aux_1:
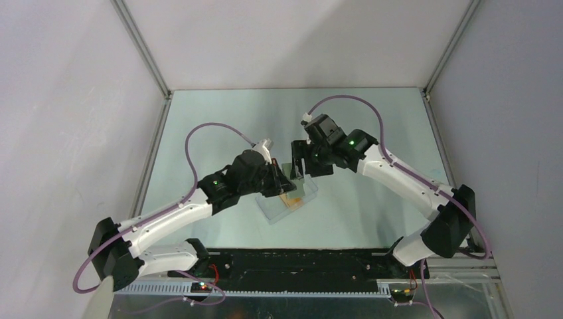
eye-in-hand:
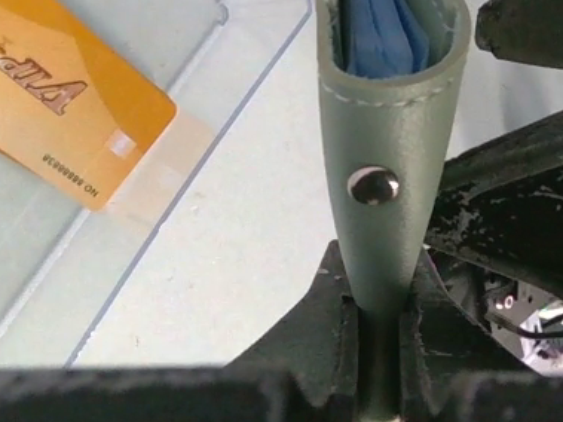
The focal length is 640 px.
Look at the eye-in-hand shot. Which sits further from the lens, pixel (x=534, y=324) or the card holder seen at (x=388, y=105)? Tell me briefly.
As for the card holder seen at (x=388, y=105) and pixel (x=534, y=324), the farther away is pixel (x=534, y=324).
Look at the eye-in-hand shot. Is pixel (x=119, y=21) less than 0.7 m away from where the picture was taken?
yep
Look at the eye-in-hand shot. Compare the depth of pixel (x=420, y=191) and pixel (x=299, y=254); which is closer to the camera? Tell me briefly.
In the depth comparison of pixel (x=420, y=191) and pixel (x=299, y=254), the closer one is pixel (x=420, y=191).
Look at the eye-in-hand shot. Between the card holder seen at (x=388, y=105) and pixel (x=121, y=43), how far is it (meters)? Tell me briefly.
The distance separating pixel (x=121, y=43) and the card holder seen at (x=388, y=105) is roughly 0.228 m.
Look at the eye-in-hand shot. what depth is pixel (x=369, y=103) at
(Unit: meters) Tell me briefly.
Pixel (x=369, y=103) has a depth from the camera of 0.075 m.
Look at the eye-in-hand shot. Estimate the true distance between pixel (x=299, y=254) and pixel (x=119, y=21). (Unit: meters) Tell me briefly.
A straight line from pixel (x=299, y=254) to pixel (x=119, y=21) would be 0.150 m long.
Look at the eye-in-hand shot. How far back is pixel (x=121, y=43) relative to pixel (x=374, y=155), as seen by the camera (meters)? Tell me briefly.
With pixel (x=374, y=155) set to zero depth, pixel (x=121, y=43) sits at 0.200 m.
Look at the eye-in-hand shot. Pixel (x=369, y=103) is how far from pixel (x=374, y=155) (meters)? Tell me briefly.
The distance separating pixel (x=374, y=155) and pixel (x=369, y=103) is roughly 0.008 m.
